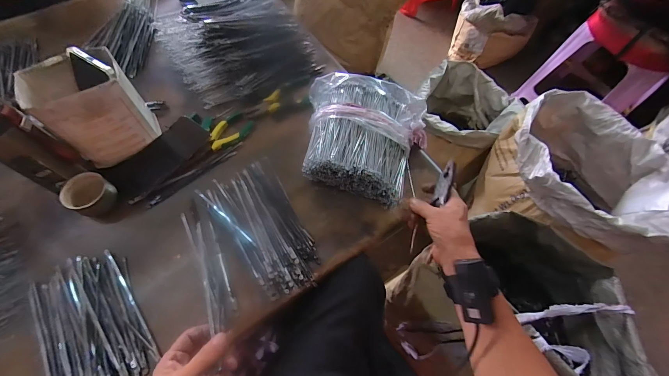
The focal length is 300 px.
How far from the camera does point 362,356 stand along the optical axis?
42.8cm

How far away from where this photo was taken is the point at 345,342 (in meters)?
0.430

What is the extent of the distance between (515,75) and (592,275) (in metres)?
1.658

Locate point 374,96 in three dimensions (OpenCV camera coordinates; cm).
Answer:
(7.0, -16.0, 53.5)

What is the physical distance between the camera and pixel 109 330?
1.369 ft

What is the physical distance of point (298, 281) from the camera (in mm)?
450

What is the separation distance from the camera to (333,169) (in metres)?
0.476

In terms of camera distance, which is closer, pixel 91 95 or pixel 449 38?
pixel 91 95

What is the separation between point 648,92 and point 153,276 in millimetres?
1826

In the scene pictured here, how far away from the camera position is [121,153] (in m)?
0.529

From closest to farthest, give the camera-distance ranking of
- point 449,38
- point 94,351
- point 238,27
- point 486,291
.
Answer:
point 486,291, point 94,351, point 238,27, point 449,38

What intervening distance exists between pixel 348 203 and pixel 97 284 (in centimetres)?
39.8

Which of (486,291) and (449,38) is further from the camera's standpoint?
(449,38)

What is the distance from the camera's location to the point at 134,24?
2.210 ft

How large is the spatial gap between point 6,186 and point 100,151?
19.0 cm

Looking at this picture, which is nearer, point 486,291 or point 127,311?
point 486,291

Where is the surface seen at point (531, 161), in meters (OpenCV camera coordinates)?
(0.426, -0.057, 0.659)

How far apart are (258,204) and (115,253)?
0.754 ft

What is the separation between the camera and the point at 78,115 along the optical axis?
0.436m

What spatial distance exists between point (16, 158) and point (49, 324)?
0.234 metres

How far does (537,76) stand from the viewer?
1.419 metres

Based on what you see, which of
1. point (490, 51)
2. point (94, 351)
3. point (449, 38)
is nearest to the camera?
point (94, 351)

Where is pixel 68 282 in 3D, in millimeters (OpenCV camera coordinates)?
(-387, 137, 442)
